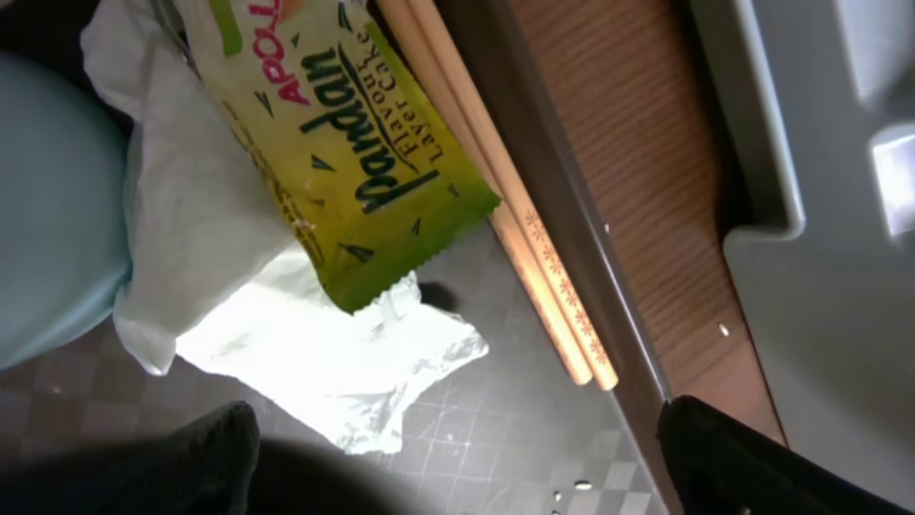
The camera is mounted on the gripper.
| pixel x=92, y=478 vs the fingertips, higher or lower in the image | lower |
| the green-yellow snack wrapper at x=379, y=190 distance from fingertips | 2.4 inches |
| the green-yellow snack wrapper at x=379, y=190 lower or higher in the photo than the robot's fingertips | higher |
